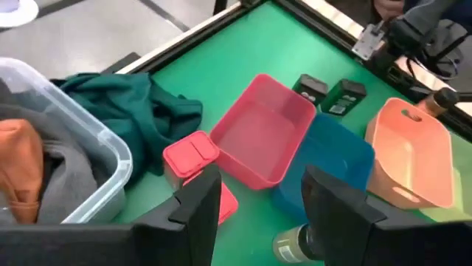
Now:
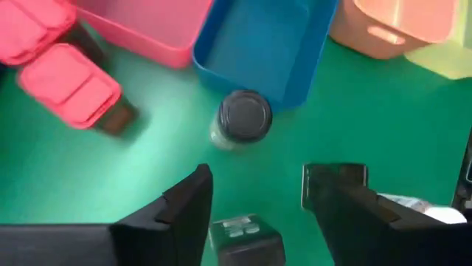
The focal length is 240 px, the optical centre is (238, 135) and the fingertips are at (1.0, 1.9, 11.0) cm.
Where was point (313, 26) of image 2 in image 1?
[352, 179]
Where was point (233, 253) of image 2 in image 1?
out of view
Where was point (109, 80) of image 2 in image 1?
[233, 198]
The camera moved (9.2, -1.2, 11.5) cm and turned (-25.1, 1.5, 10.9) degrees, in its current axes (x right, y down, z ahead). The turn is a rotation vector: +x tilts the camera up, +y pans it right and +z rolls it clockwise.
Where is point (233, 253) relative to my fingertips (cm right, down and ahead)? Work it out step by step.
Same point in image 1: out of view, so can't triangulate
Estimated depth: about 19.2 cm
Right of the camera = (x - centre x) * depth / focal length = (233 - 238) * 19.2 / 240 = -0.4 cm
Down from the camera = (y - centre y) * depth / focal length = (253 - 135) * 19.2 / 240 = 9.4 cm
From the fingertips = (right, down, depth) - fingertips = (-0.4, 9.4, 19.2) - (1.0, 1.9, 11.0) = (-1.4, 7.5, 8.2) cm
Between the fingers? no
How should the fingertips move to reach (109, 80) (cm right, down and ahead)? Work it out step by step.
Same point in image 1: (233, 198)
Lens distortion: small
With the camera's turn undone = (233, 198) rotated by (25.1, -1.5, -10.9) degrees = (229, 92)
Parallax in x = 229 - 109 = 120 px
Pixels from centre = 229 - 238 = -9 px
Depth = (focal length * move right - pixels from centre * move ahead) / parallax = (240 * 9.2 - (-9) * 11.5) / 120 = (2208 - (-103.5)) / 120 = 2311.5 / 120 = 19.3 cm
Right of the camera = (x - centre x) * depth / focal length = (109 - 238) * 19.3 / 240 = -10.4 cm
Down from the camera = (y - centre y) * depth / focal length = (80 - 135) * 19.3 / 240 = -4.4 cm
From the fingertips = (right, down, depth) - fingertips = (-10.4, -4.4, 19.3) - (1.0, 1.9, 11.0) = (-11.4, -6.3, 8.3) cm
Between the fingers? no
